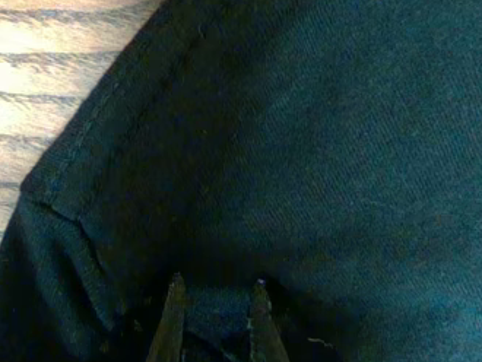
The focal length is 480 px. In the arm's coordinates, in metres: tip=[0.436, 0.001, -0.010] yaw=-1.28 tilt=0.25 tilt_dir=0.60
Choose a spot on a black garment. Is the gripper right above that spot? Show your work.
Black garment: at (376, 129)
Spot straight below the gripper: (217, 288)
Gap right in the image ≈ 0.029 m
Gap up in the image ≈ 0.034 m
Image right, in the arm's axes = (cos(yaw), sin(yaw)) = (cos(-1.28), sin(-1.28)) = (0.287, -0.958)
Image up, in the arm's axes = (-sin(yaw), cos(yaw)) = (0.958, 0.287)
Move = gap right × image right + gap up × image up = 0.029 × (0.287, -0.958) + 0.034 × (0.958, 0.287) = (0.041, -0.018) m
Goal = tip + move = (0.436, 0.001) + (0.041, -0.018) = (0.477, -0.017) m
Distance to move = √(0.041² + (-0.018)²) = 0.045 m
Lined up (within 0.02 m)? 0.045 ≥ 0.02, so no
